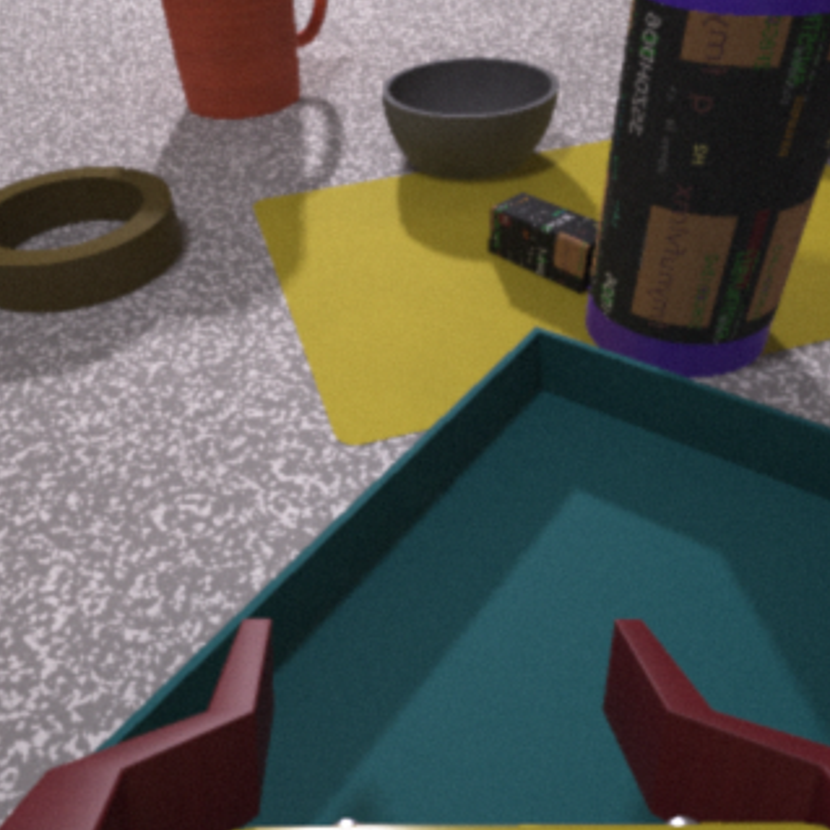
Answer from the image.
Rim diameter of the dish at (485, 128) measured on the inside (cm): 8.9 cm
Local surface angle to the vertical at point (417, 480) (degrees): 0°
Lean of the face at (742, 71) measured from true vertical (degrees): 0°
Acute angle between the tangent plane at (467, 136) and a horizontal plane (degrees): 81°
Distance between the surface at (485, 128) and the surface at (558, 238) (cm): 10.1 cm
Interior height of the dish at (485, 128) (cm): 3.2 cm
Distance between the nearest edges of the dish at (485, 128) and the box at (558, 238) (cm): 5.6 cm
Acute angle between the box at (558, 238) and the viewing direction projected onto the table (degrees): 42°
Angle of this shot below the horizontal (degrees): 40°
